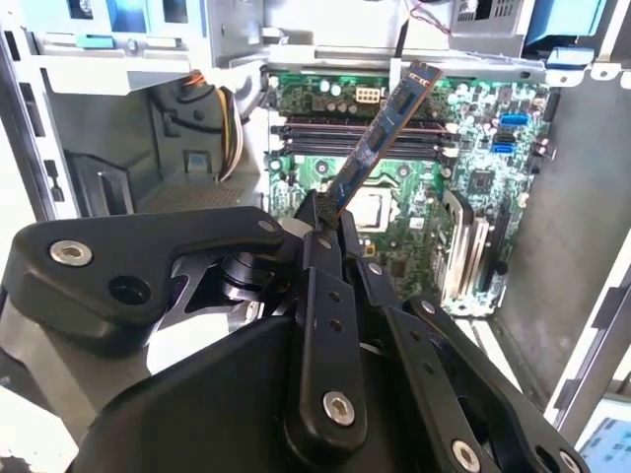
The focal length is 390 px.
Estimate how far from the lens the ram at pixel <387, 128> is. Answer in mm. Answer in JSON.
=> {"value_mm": 140}
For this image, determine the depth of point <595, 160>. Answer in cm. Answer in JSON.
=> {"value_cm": 27.9}
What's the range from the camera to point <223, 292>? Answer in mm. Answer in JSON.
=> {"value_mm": 107}
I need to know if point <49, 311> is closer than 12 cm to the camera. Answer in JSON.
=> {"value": true}
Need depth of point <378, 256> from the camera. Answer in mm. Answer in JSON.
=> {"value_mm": 403}
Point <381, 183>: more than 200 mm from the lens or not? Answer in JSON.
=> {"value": true}
